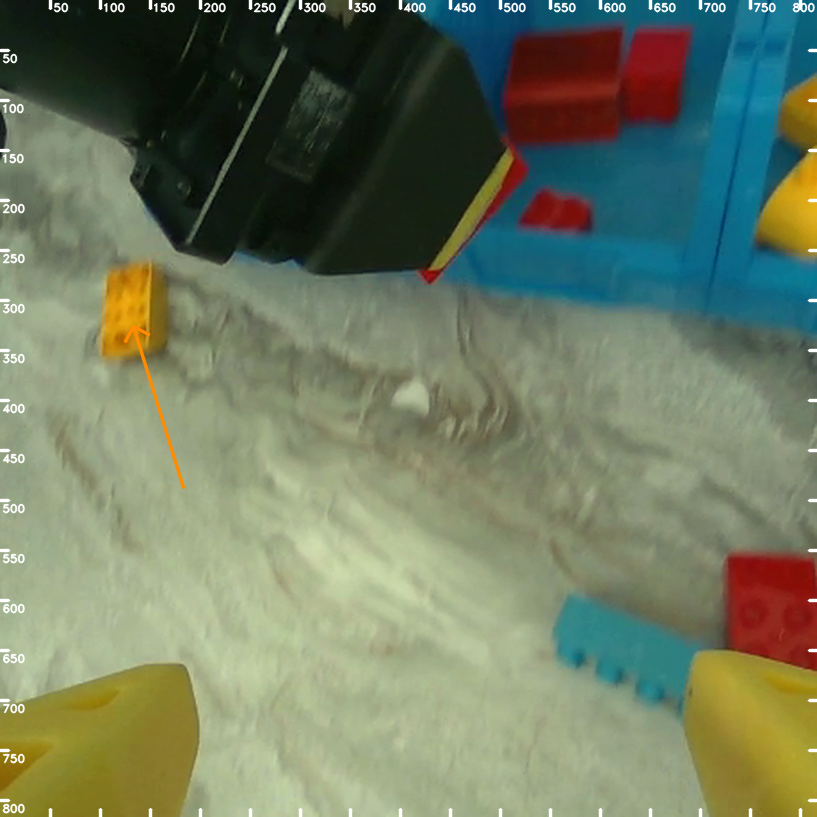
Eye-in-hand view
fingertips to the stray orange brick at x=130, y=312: 376 mm
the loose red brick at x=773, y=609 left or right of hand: right
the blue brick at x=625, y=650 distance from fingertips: 182 mm
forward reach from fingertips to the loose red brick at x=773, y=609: 136 mm
